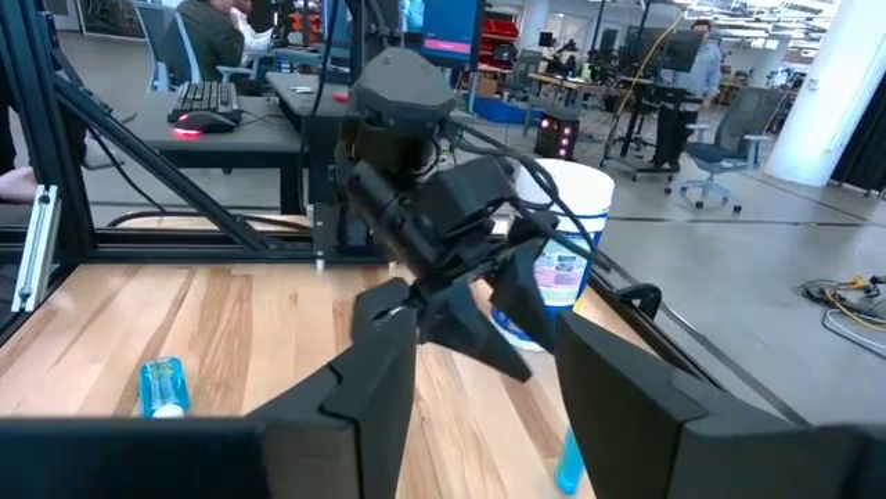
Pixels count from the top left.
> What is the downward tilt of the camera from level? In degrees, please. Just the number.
27
